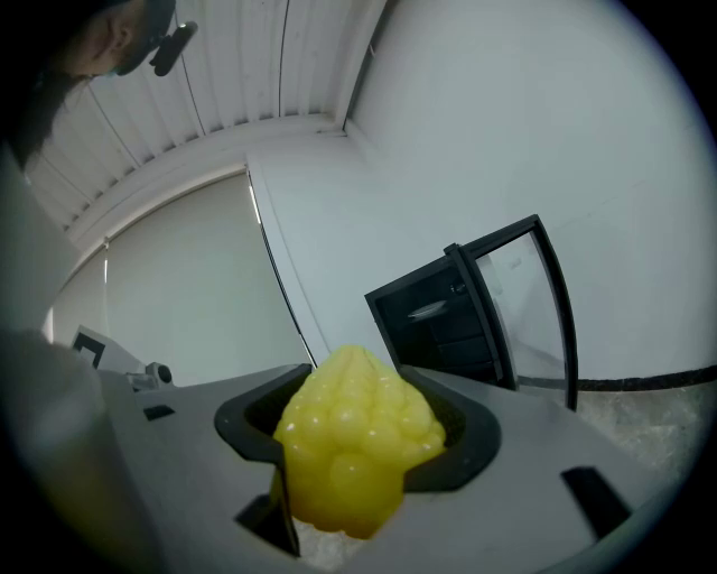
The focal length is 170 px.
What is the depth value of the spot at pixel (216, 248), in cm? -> Maybe 102.8 centimeters.
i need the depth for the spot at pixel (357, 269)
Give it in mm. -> 1113 millimeters, roughly.
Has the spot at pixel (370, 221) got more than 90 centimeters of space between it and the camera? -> Yes.
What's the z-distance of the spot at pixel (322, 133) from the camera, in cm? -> Close to 137.0 centimeters.
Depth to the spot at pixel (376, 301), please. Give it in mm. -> Roughly 635 millimeters from the viewpoint.
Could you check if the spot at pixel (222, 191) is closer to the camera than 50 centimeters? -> No.
